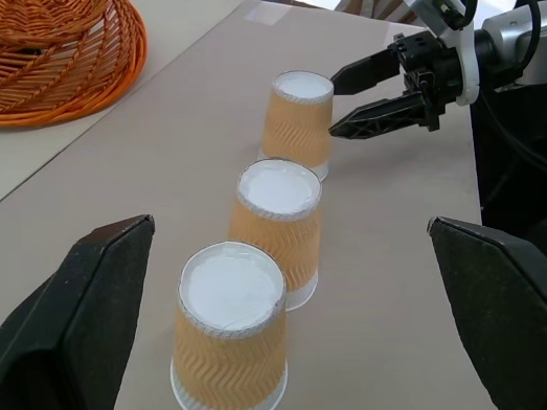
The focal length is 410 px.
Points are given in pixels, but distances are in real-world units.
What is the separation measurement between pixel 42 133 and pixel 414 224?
358mm

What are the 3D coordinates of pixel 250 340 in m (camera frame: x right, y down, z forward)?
(-0.010, 0.059, 0.179)

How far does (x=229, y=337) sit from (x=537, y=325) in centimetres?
12.9

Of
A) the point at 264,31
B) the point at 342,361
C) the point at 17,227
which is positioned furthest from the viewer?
the point at 264,31

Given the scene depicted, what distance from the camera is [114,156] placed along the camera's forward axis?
0.381 meters

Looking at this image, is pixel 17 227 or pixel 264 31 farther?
pixel 264 31

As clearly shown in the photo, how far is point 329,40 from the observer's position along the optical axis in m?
0.627

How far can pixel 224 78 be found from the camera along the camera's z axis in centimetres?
50.9

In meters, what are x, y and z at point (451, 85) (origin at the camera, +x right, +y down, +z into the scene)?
(0.142, -0.096, 0.335)

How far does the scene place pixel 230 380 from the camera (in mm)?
192

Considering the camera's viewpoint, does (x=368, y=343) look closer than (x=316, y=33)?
Yes

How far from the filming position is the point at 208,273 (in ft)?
0.636

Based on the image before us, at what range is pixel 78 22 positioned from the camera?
39.9cm

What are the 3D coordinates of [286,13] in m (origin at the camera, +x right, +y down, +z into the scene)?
(0.021, -0.330, 0.705)

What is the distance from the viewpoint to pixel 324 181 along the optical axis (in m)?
0.380

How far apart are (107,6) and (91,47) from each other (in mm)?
57

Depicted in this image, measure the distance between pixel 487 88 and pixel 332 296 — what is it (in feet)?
0.746

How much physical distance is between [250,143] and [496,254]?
348 mm

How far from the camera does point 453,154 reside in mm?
433

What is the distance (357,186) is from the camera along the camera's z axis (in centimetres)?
37.9

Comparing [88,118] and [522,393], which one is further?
[88,118]

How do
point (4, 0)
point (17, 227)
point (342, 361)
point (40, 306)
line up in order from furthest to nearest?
point (4, 0), point (17, 227), point (342, 361), point (40, 306)

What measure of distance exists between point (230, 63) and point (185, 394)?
1.431ft
